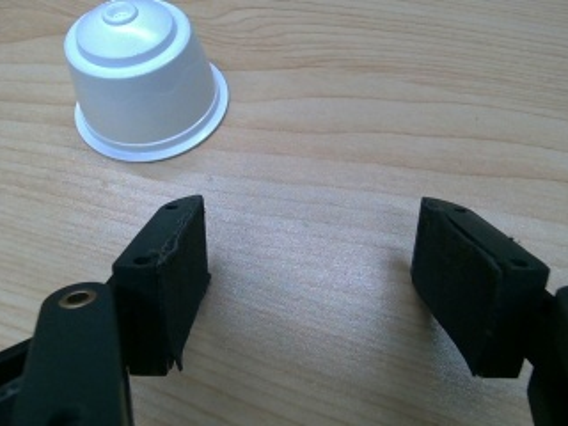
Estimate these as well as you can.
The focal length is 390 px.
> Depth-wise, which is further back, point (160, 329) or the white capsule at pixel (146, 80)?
The white capsule at pixel (146, 80) is further away.
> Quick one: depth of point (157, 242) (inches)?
About 2.8 inches.
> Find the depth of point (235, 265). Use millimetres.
Approximately 108 millimetres.
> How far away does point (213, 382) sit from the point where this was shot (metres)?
About 0.093 metres.
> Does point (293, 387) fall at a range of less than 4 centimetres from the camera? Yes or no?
No.
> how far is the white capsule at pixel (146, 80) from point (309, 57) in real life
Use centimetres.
About 6.9 centimetres.
